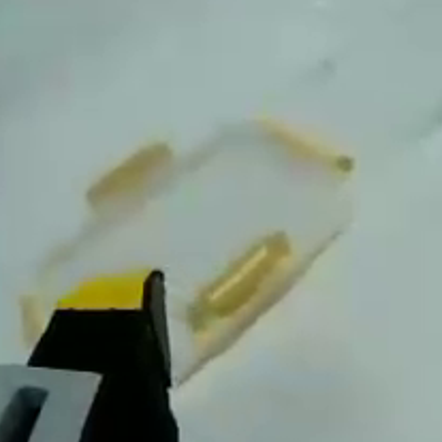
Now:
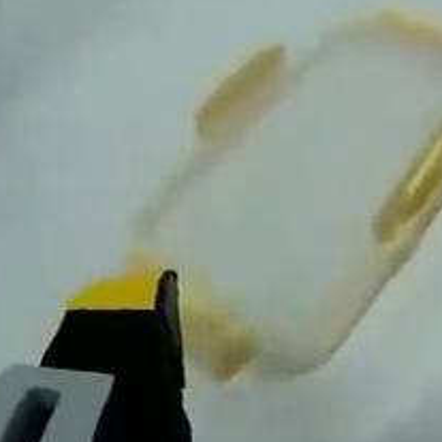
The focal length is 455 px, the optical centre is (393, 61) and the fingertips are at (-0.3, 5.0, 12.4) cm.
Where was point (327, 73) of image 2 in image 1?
[215, 168]
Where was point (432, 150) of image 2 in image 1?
[245, 264]
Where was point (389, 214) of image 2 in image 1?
[200, 310]
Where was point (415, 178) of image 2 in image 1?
[221, 287]
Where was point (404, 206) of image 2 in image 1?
[213, 307]
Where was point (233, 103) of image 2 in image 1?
[121, 187]
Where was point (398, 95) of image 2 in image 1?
[262, 201]
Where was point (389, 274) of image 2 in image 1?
[209, 355]
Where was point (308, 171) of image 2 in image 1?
[169, 257]
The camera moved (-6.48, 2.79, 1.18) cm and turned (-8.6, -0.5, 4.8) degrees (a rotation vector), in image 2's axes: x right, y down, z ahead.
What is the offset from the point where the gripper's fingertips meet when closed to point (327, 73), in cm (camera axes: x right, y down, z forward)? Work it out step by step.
In image 1: (215, 168)
Lens distortion: too large to triangulate
Depth by eye: about 24.4 cm
Right of the camera = (x - centre x) * depth / focal length = (327 - 393) * 24.4 / 455 = -3.5 cm
Down from the camera = (y - centre y) * depth / focal length = (73 - 61) * 24.4 / 455 = 0.6 cm
Offset = (right, down, depth) - fingertips = (-3.5, 0.6, 24.4) - (-0.3, 5.0, 12.4) = (-3.2, -4.4, 12.0) cm
Would closing now pinch that exact spot? no
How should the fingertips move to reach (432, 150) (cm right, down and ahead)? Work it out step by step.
In image 1: (245, 264)
Lens distortion: too large to triangulate
Depth by eye: about 16.0 cm
Right of the camera = (x - centre x) * depth / focal length = (432 - 393) * 16.0 / 455 = 1.4 cm
Down from the camera = (y - centre y) * depth / focal length = (150 - 61) * 16.0 / 455 = 3.1 cm
Offset = (right, down, depth) - fingertips = (1.4, 3.1, 16.0) - (-0.3, 5.0, 12.4) = (1.7, -1.9, 3.6) cm
Would closing now pinch that exact spot? no
